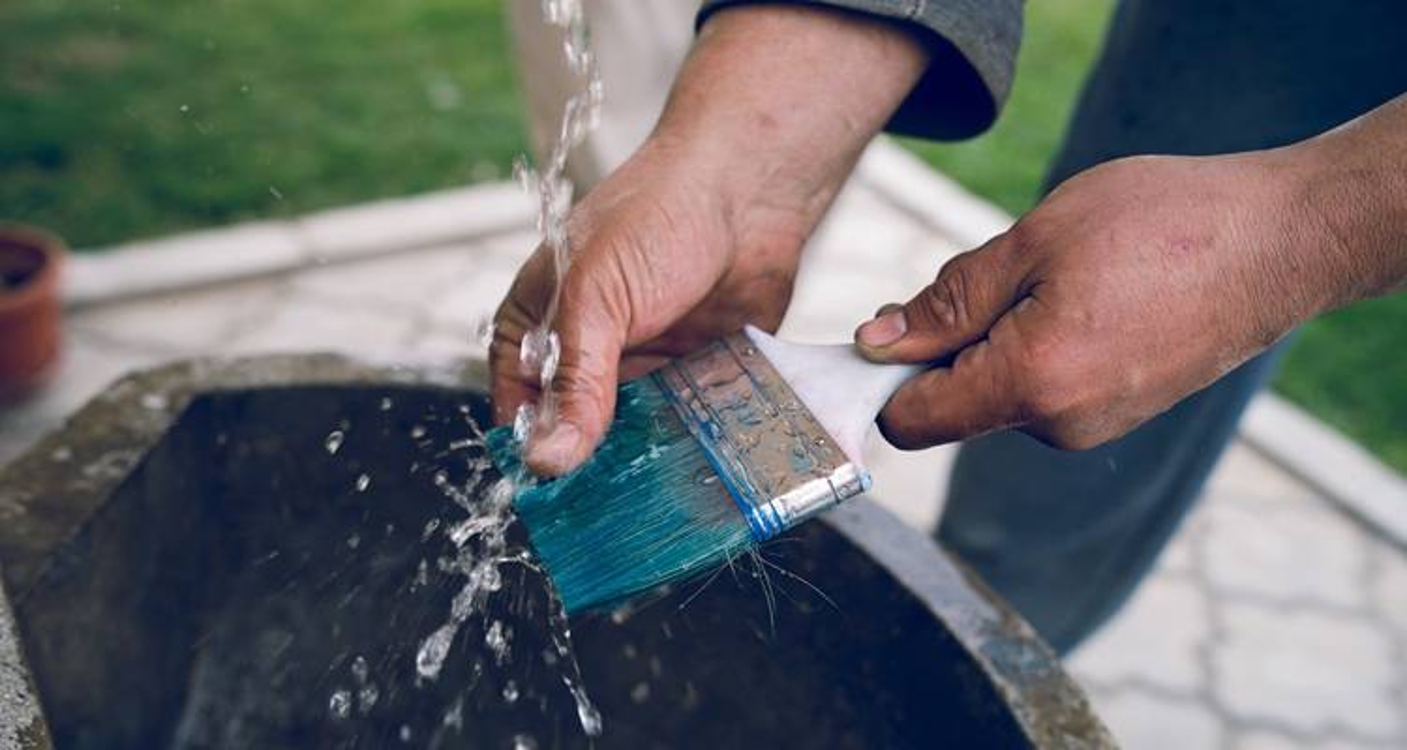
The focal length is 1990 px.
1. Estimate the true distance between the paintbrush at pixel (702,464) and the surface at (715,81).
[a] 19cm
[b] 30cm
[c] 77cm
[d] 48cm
[a] 19cm
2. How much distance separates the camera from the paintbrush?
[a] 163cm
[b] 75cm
[b] 75cm
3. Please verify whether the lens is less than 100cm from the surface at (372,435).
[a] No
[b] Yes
[b] Yes
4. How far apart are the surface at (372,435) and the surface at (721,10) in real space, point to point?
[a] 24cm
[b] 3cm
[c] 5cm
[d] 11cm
[a] 24cm
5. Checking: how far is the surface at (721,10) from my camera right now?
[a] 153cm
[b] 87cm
[b] 87cm
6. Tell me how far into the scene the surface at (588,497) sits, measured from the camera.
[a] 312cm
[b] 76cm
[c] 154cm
[b] 76cm
